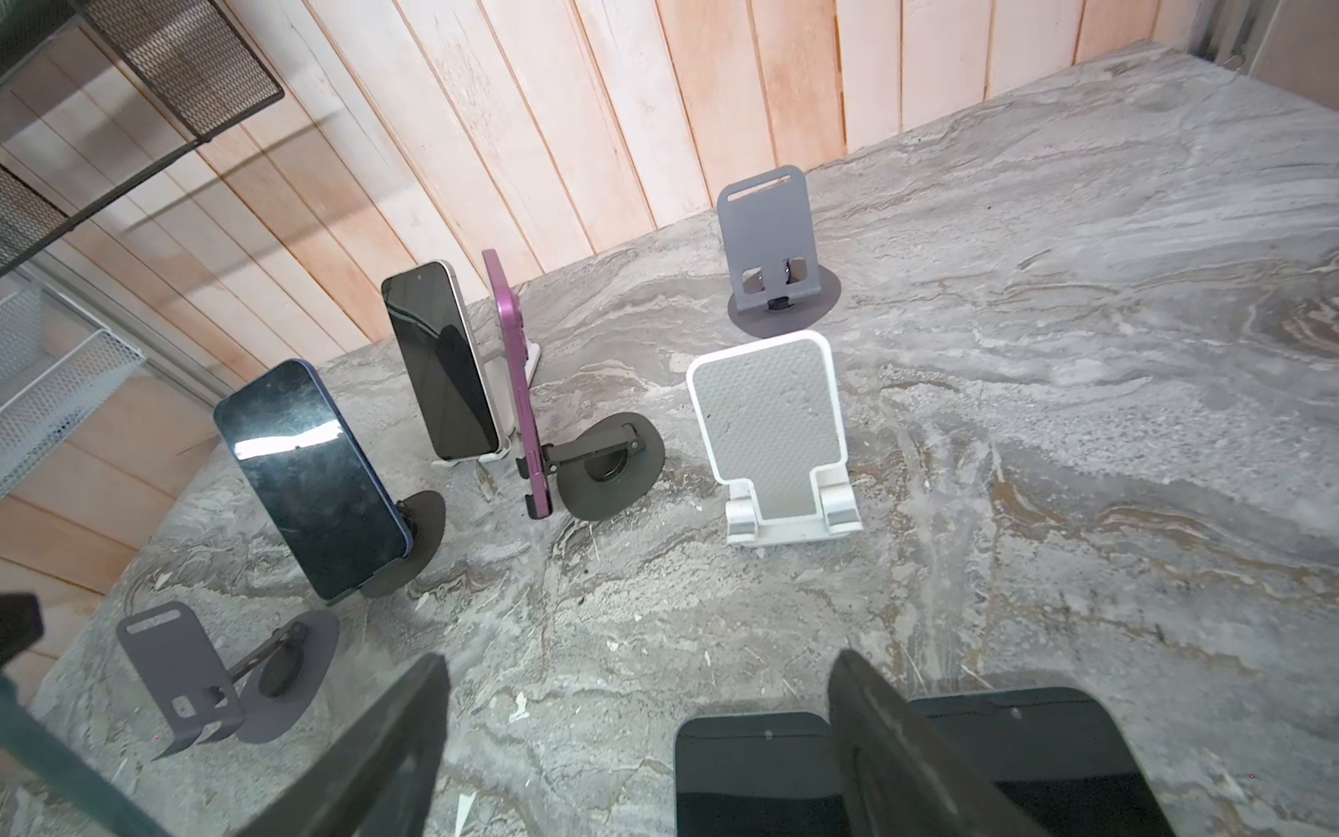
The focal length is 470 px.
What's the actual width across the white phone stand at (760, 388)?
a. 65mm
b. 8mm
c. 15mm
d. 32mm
a
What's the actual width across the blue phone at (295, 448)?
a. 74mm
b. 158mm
a
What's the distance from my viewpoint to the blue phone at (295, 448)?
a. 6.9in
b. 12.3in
b
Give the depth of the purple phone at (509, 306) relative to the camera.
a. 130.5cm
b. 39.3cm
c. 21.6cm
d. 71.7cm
c
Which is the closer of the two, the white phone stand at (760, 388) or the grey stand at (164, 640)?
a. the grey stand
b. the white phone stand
b
